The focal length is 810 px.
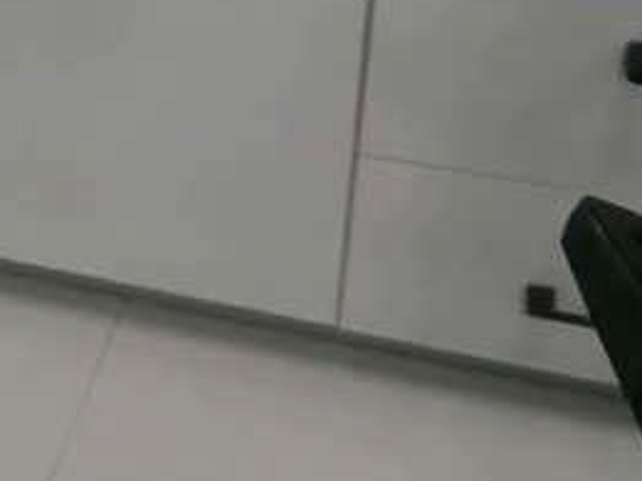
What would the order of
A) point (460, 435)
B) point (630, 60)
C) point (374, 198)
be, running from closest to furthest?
point (630, 60) < point (374, 198) < point (460, 435)

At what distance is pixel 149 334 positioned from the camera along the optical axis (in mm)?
823

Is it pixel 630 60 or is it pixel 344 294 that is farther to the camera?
pixel 344 294

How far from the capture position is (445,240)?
2.013ft

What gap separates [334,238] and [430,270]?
7.8cm

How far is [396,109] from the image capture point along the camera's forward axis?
52.7 cm

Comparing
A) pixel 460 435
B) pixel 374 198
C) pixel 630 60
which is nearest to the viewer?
pixel 630 60

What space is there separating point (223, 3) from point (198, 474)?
1.429ft

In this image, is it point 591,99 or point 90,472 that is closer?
point 591,99

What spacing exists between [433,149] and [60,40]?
25.8 cm

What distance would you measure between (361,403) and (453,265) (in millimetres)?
220

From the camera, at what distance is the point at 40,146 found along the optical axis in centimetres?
62.3

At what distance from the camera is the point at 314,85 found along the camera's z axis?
20.66 inches

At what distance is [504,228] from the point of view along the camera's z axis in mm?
592

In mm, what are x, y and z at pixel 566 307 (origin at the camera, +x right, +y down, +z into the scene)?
(182, 51, 638)

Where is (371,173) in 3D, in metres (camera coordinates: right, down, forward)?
(0.033, -0.045, 0.576)

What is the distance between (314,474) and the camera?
741mm

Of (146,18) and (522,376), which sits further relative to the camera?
(522,376)

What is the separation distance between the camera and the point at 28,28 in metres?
0.532

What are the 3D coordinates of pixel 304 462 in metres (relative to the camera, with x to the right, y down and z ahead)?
(-0.016, 0.206, 0.748)

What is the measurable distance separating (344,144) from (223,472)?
0.345 meters

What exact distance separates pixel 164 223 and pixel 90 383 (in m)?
0.218

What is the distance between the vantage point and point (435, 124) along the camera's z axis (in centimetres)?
53.0
